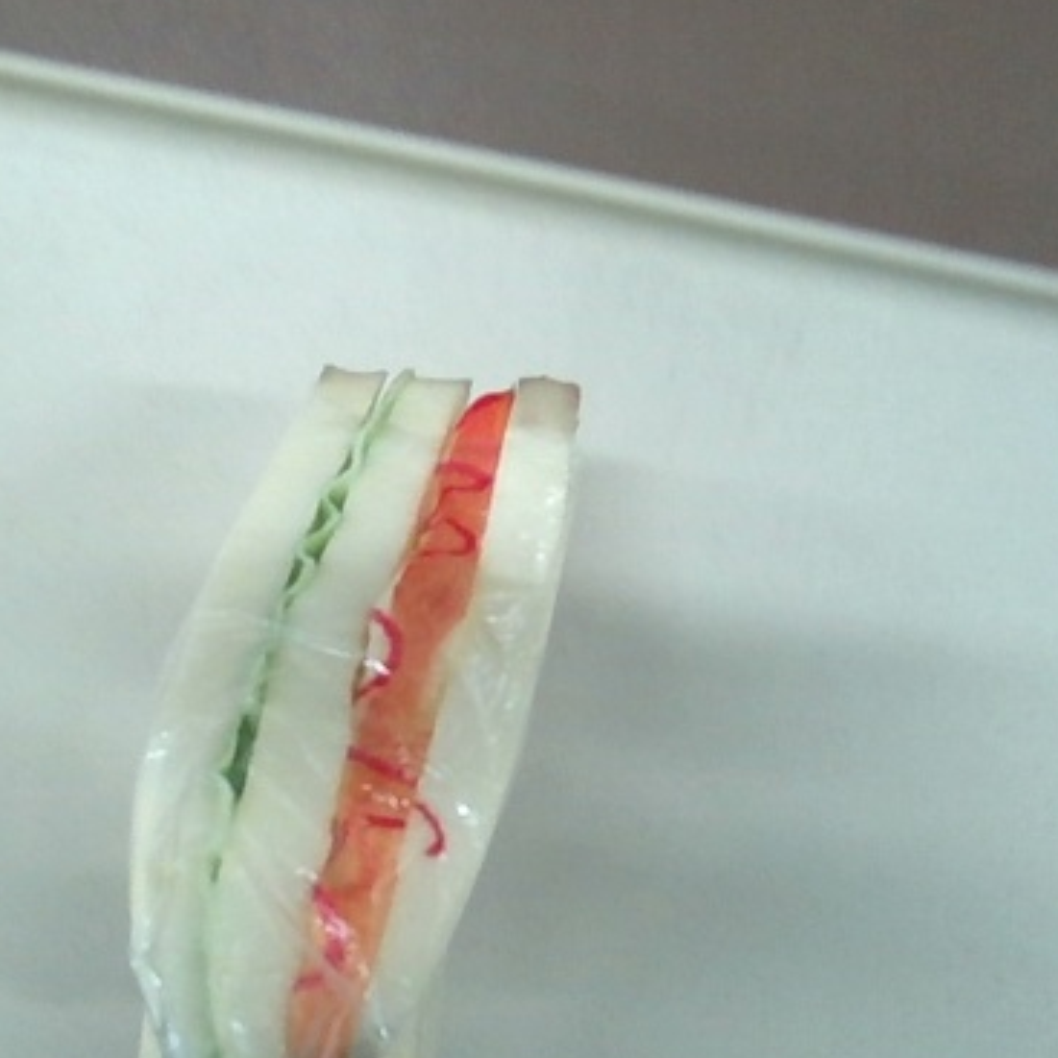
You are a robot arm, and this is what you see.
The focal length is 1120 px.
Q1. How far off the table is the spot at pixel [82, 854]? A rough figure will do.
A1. 0 mm.

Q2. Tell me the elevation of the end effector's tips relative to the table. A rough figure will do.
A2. 115 mm.

